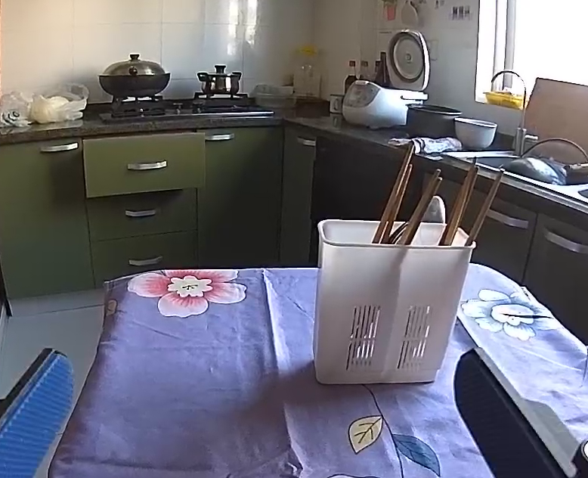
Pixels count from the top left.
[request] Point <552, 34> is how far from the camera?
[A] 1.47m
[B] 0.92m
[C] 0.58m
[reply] A
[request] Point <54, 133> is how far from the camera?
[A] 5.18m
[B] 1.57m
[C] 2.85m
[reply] B
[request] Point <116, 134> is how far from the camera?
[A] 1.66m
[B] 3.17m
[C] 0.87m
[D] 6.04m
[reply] A
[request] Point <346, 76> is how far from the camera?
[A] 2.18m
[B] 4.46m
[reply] A
